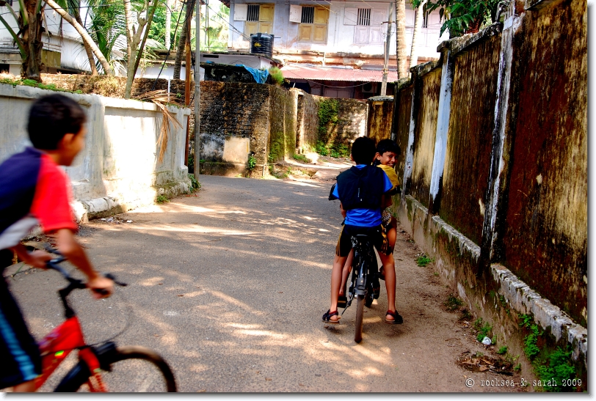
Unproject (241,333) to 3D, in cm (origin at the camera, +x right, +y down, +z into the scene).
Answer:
(-44, 105, 439)

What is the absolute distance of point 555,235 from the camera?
3.52 meters

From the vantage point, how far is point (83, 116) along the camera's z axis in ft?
7.91

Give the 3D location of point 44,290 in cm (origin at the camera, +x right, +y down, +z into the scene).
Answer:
(-231, 82, 509)

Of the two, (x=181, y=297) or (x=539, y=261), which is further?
(x=181, y=297)

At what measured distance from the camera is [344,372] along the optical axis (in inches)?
149

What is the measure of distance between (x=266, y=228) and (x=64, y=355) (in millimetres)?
6667

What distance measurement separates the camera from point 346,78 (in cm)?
2689

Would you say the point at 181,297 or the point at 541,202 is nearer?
the point at 541,202

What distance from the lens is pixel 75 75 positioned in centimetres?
1861

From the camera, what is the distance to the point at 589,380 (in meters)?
2.83

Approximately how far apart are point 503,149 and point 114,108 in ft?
22.3

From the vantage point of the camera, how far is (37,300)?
15.8 ft

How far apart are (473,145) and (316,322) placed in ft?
8.46

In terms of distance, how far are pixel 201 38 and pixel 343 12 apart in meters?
15.6

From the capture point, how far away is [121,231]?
8.00 meters

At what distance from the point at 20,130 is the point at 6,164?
519 centimetres

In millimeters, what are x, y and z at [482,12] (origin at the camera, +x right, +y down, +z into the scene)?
(2727, -2775, 8242)

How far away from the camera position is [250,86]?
17172 mm

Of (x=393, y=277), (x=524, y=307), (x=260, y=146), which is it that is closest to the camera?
(x=524, y=307)

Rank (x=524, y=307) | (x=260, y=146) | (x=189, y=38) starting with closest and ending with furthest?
(x=524, y=307)
(x=189, y=38)
(x=260, y=146)

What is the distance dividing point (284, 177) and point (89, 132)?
32.8 ft
